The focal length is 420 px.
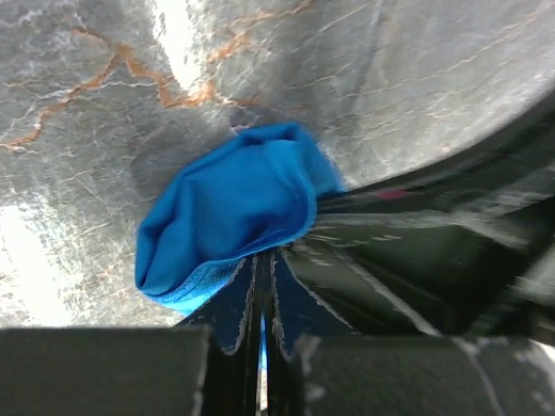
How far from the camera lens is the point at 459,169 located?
0.117 metres

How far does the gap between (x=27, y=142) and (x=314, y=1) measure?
0.087 m

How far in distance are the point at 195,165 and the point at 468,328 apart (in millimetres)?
96

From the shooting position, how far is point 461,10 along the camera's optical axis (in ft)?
0.473

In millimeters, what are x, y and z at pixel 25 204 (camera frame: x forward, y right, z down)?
(120, -74, -1)

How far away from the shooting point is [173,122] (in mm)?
124

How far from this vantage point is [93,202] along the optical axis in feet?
0.428

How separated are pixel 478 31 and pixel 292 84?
0.077m

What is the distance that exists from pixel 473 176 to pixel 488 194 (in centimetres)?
1.1

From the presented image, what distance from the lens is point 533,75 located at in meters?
0.190

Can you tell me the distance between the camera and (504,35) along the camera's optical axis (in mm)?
163

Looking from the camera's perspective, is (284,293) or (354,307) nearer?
(284,293)

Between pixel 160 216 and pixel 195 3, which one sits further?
pixel 160 216

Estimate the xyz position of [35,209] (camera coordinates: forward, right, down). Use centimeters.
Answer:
(12.3, -7.2, 0.0)

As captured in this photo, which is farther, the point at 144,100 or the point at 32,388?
the point at 144,100

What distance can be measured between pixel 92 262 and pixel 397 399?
0.457 feet

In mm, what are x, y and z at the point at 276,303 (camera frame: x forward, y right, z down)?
(93, 0, 21)

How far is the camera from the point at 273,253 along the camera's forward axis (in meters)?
0.135

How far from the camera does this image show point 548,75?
0.196 metres

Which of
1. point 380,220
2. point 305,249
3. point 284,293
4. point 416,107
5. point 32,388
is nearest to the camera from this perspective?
point 32,388

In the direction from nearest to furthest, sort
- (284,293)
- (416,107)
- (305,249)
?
(284,293) < (305,249) < (416,107)

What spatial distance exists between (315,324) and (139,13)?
0.270ft

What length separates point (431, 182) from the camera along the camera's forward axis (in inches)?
4.74
